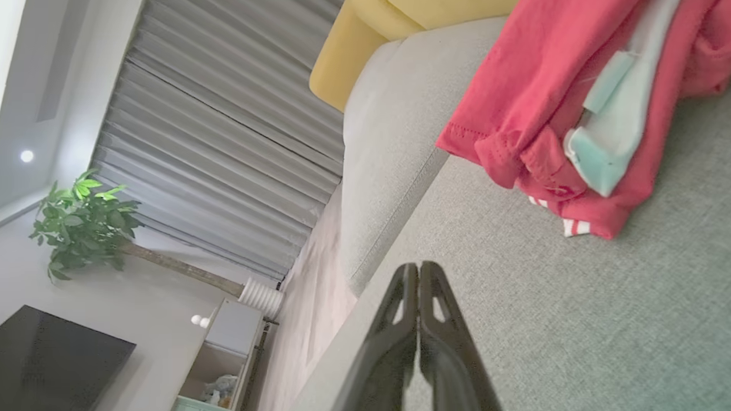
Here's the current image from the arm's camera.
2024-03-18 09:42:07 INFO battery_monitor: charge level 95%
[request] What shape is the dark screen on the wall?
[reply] The dark screen is rectangular.
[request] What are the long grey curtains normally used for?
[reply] Blocking light and giving privacy
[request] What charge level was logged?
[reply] The logged charge level was 95%.
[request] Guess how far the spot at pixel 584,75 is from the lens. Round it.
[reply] approx. 16 centimeters
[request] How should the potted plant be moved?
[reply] Lift it by its pot and keep it upright so the soil doesn't spill.
